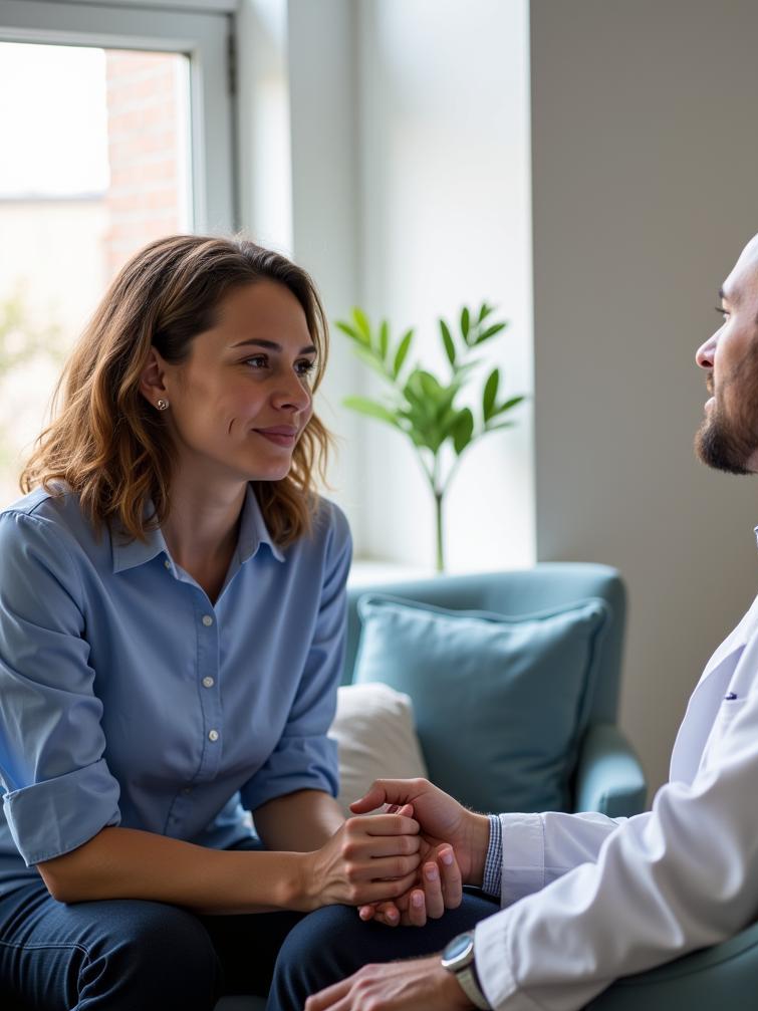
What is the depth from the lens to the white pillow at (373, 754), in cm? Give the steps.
Edge pixels: (348, 685), (348, 811)
Real span parallel to the image plane ≈ 21.8 cm
Span in the image = 811 - 685 = 126 px
Focal length ≈ 1330 px
Distance = focal length · real span / span in the image = 1330 · 21.8 / 126 = 230.1 cm
